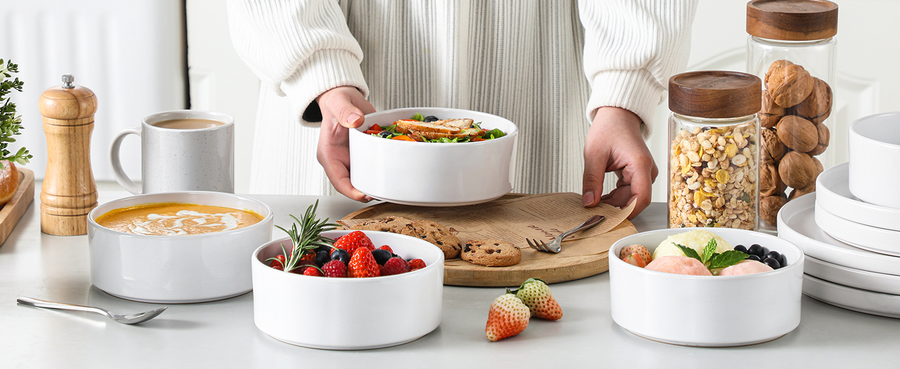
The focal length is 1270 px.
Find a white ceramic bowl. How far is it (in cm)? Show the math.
Position in the image: (706, 296)
Endpoints: (611, 296), (800, 296)
Span in pixels = 800 - 611 = 189 px
Real span: about 15.5 cm
Distance from the camera = focal length * real span / span in pixels = 1270 * 15.5 / 189 = 104.2 cm
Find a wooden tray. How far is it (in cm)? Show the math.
Position in the image: (527, 266)
Endpoints: (343, 218), (607, 266)
Span in pixels = sqrt((607 - 343)^2 + (266 - 218)^2) = 268 px
Real span: about 25.4 cm
Distance from the camera = focal length * real span / span in pixels = 1270 * 25.4 / 268 = 120.4 cm
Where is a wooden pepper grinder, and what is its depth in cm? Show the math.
Position in the image: (68, 159)
Endpoints: (67, 235), (68, 75)
Span in pixels = sqrt((68 - 67)^2 + (235 - 75)^2) = 160 px
Real span: about 16.5 cm
Distance from the camera = focal length * real span / span in pixels = 1270 * 16.5 / 160 = 131.0 cm
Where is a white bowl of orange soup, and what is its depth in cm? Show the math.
Position in the image: (176, 245)
Endpoints: (91, 254), (271, 238)
Span in pixels = sqrt((271 - 91)^2 + (254 - 238)^2) = 181 px
Real span: about 16.0 cm
Distance from the camera = focal length * real span / span in pixels = 1270 * 16.0 / 181 = 112.3 cm
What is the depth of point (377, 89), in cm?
168.0
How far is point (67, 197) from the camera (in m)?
1.318
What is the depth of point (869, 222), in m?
1.097
